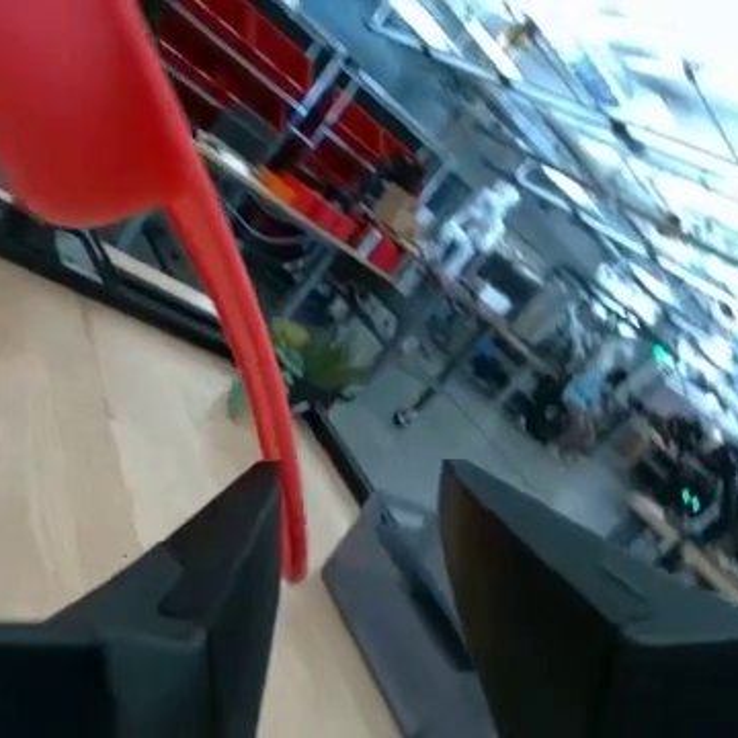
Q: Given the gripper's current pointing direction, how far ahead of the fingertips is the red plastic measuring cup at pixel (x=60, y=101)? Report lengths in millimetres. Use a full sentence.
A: The approach-axis offset between the TCP and the red plastic measuring cup at pixel (x=60, y=101) is 18 mm.
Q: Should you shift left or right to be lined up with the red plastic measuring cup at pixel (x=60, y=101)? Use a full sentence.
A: The side of the gripper that the red plastic measuring cup at pixel (x=60, y=101) is on is the left.
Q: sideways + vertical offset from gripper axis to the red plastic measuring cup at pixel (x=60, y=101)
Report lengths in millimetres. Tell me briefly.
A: Go 48 mm to the left and 59 mm up.
